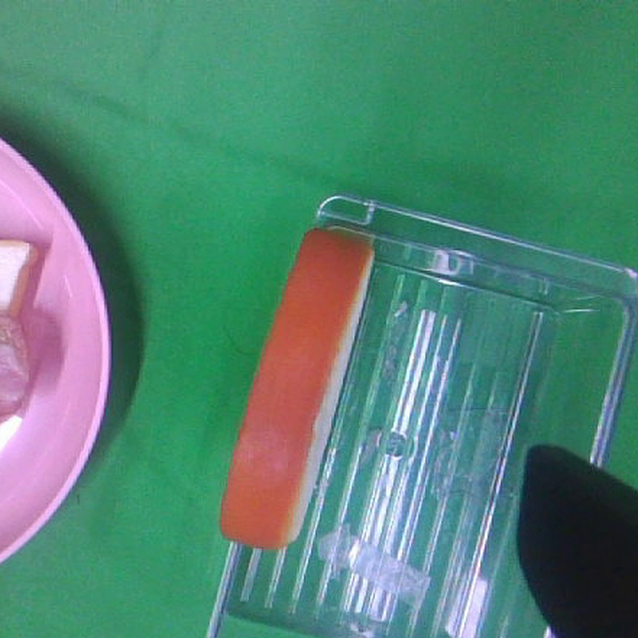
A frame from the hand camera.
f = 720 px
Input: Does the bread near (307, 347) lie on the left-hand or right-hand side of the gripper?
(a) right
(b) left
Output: (a) right
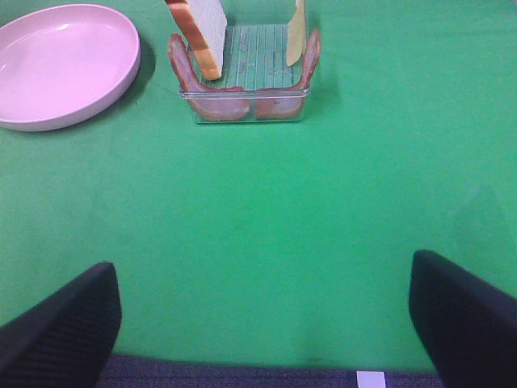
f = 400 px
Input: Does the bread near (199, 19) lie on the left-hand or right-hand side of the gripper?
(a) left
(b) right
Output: (a) left
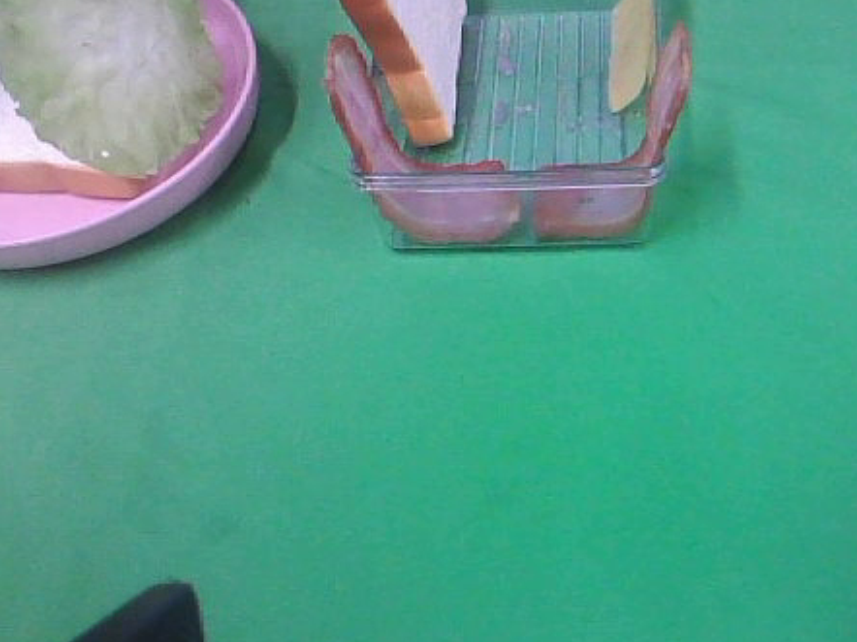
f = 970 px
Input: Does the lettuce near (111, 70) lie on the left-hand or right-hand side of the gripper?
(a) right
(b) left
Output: (b) left
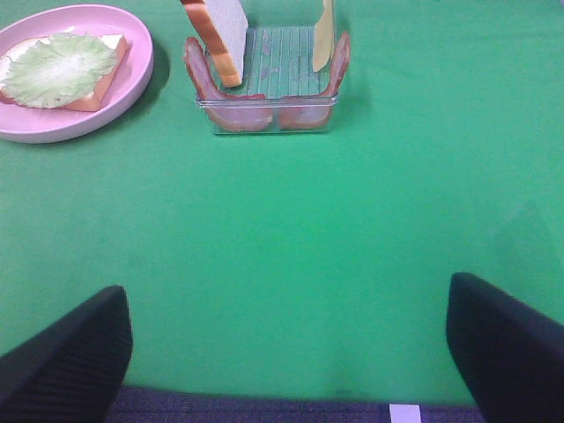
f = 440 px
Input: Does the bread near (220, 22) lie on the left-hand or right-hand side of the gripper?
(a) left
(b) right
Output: (a) left
